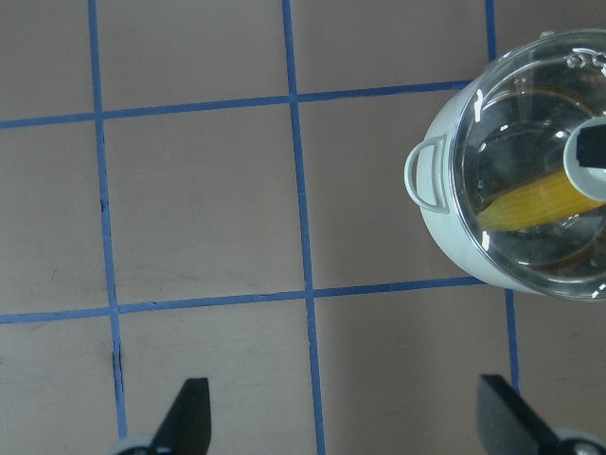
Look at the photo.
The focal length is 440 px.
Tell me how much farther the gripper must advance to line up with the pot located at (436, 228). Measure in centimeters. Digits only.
30.7
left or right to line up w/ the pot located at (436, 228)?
right
